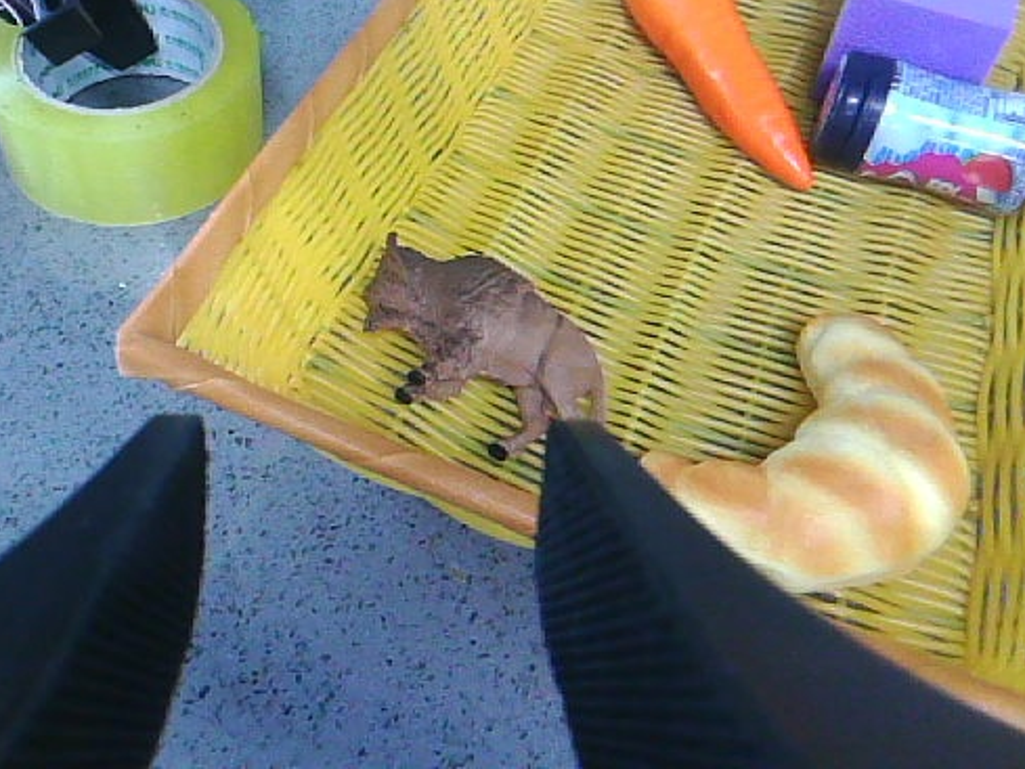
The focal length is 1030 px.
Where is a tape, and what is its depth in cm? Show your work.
Pixel: (151, 162)
Opposite edges: (0, 147), (258, 53)
Size in the image = √((258 − 0)² + (147 − 53)²) = 275 px
Physical size ≈ 10.7 cm
Distance = focal length × physical size / size in the image = 1030 × 10.7 / 275 = 40.1 cm
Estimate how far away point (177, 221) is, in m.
0.416
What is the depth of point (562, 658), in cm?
8.5
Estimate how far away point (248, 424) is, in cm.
34.8
